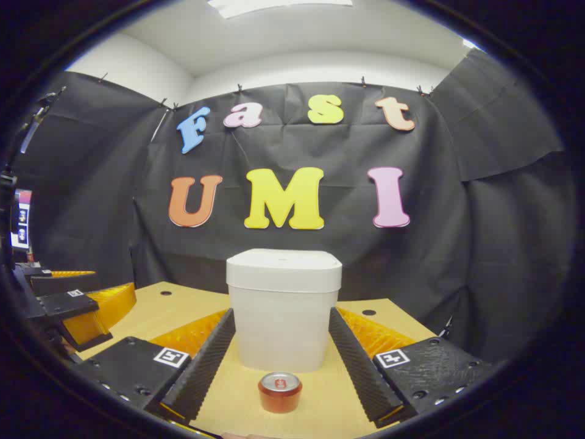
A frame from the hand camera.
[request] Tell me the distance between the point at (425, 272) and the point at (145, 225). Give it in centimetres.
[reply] Close to 147.8cm.
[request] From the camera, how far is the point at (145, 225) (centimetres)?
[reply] The point at (145, 225) sits about 88.4cm away.
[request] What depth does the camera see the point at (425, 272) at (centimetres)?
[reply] About 70.0cm.
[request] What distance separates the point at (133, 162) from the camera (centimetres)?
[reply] It's 83.9cm away.
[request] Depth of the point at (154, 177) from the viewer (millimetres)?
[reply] Around 928mm.
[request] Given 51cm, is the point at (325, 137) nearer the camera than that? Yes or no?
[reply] no
